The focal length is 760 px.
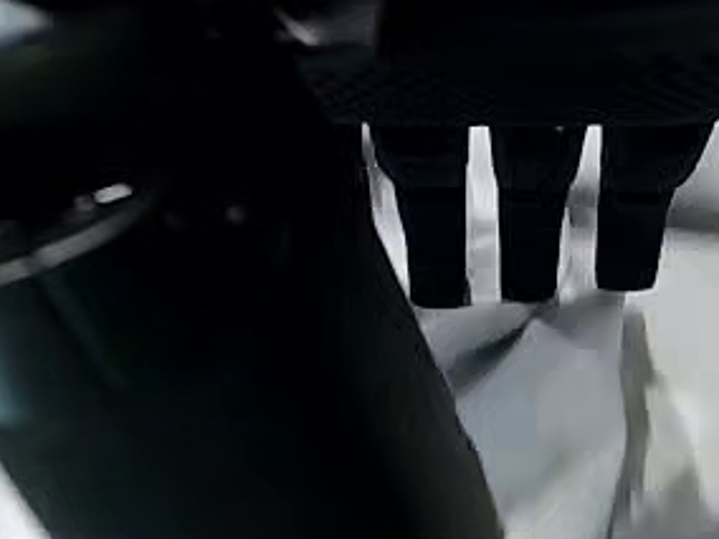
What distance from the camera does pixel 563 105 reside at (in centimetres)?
7.1

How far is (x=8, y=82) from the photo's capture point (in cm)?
5.2

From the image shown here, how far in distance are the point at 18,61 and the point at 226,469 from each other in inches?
1.11

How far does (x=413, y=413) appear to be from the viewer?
0.195 feet

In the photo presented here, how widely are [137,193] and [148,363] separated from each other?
10 mm

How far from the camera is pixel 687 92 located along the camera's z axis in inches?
2.68

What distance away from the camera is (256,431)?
0.165 feet

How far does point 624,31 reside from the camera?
0.199 ft

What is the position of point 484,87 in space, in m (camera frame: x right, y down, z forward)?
(0.011, -0.016, 0.069)

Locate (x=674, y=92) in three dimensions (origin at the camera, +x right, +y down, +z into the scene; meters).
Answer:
(0.029, -0.016, 0.068)

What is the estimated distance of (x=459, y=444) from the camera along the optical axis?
65 mm

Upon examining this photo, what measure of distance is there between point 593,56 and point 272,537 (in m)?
0.046

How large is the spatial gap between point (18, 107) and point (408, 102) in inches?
1.26

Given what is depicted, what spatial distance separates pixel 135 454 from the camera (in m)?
0.050

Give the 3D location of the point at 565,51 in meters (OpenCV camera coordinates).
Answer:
(0.017, -0.018, 0.063)

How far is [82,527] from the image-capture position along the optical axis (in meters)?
0.053

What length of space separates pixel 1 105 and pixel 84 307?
0.048 ft
